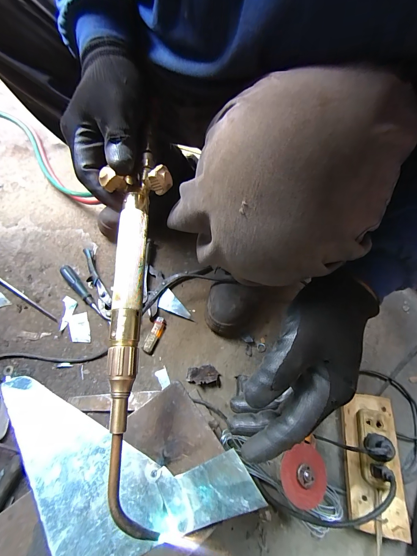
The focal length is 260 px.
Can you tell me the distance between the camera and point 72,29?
0.922ft

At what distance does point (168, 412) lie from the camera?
0.882 feet

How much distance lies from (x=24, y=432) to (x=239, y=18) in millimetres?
395

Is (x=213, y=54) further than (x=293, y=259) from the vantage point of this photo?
Yes

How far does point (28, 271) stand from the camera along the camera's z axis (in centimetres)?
62.5

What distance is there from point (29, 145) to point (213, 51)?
928mm

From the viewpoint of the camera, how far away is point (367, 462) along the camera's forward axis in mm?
434

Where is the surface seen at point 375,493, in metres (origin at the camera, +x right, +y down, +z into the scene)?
(0.266, 0.346, 0.428)

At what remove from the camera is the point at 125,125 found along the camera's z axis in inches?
9.96

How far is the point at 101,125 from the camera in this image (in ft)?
0.843

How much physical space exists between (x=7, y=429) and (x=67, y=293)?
0.282m

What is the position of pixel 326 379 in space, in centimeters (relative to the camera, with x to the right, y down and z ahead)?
(9.4, 8.1, 21.3)

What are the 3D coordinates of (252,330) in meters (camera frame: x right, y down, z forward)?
(0.095, 0.115, 0.578)

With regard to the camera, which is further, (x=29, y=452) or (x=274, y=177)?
(x=29, y=452)

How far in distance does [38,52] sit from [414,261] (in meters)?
0.509

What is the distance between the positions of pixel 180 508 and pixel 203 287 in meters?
0.436

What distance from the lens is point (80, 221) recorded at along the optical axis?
712mm

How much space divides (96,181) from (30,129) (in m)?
0.915

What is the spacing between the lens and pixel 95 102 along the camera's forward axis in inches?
9.93

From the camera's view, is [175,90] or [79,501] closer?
[79,501]

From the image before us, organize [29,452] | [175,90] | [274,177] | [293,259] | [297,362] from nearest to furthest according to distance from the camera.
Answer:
1. [274,177]
2. [293,259]
3. [297,362]
4. [29,452]
5. [175,90]

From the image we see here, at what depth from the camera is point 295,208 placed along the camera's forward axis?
159 mm

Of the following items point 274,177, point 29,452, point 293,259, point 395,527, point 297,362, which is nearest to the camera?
point 274,177
